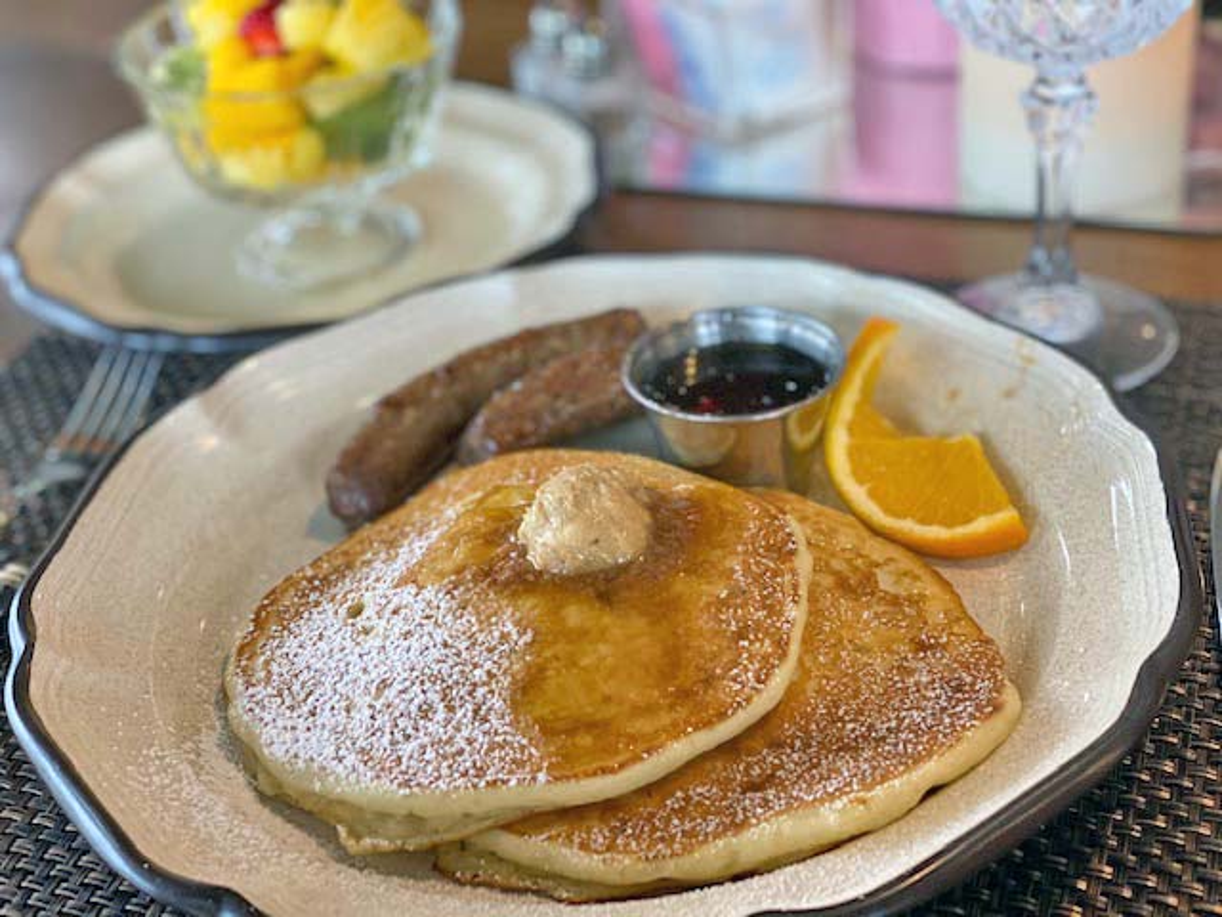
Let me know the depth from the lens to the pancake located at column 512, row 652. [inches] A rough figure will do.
20 inches
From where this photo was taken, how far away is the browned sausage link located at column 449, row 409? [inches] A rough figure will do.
24 inches
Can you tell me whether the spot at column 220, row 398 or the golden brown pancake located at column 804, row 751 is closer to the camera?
the golden brown pancake located at column 804, row 751
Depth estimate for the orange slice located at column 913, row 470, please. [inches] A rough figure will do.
22 inches
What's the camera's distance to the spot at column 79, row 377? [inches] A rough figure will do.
28 inches
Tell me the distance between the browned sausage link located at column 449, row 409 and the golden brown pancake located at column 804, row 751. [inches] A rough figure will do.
7 inches
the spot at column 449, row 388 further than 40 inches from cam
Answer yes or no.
no
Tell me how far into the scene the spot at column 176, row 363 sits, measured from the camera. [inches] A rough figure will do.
27 inches
